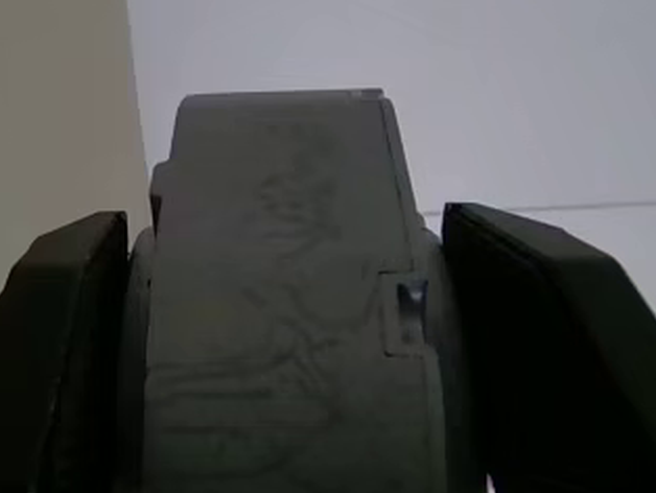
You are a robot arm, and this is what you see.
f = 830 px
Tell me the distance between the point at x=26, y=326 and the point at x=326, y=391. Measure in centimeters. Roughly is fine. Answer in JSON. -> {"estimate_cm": 3}
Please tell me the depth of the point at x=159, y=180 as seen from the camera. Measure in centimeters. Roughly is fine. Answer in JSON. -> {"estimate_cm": 9}
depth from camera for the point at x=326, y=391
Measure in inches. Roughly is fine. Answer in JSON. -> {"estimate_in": 3}
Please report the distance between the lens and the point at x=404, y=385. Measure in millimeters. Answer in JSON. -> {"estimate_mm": 75}
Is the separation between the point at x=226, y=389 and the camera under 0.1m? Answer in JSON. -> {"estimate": true}
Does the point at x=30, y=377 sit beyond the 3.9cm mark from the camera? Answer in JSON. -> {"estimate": true}
